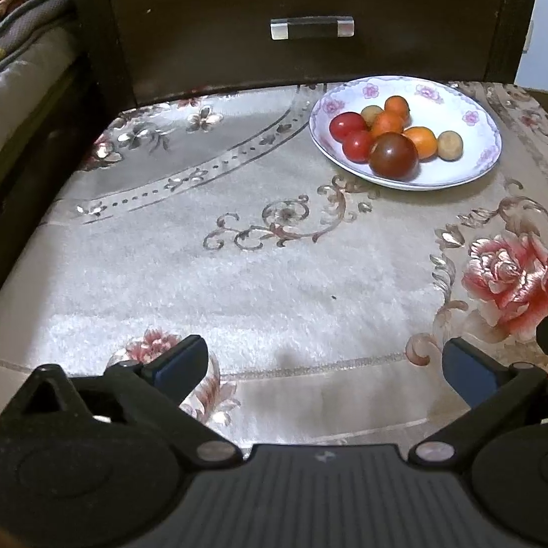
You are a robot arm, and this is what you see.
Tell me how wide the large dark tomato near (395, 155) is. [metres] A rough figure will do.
0.04
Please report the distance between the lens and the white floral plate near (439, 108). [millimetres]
366
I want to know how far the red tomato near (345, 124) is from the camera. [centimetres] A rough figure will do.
33
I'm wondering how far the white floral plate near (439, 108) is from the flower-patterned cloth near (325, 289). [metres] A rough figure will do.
0.24
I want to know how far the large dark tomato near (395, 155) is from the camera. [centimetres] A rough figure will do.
29
